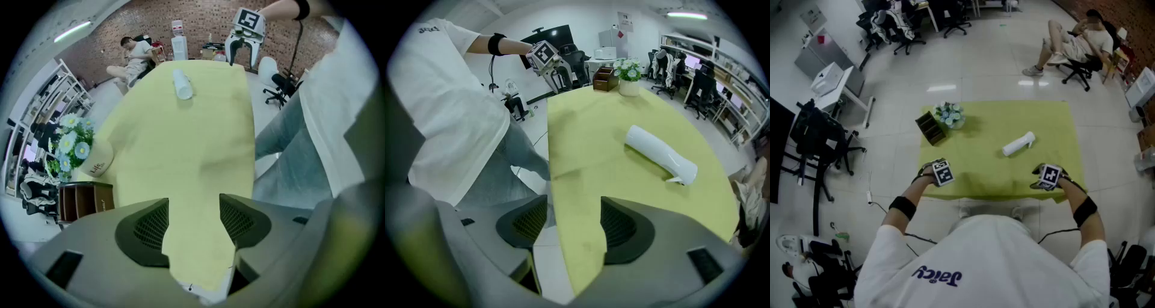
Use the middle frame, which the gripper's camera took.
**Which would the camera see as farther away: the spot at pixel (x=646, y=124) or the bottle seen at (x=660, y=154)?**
spot at pixel (x=646, y=124)

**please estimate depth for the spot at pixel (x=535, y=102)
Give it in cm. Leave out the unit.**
249.7

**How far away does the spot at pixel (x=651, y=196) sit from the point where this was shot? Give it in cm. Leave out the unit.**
14.4

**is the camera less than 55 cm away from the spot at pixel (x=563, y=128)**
yes

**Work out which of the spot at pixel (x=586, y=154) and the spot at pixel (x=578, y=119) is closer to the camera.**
spot at pixel (x=586, y=154)

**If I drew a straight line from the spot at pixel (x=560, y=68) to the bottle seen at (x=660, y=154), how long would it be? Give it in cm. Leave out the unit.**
42.7

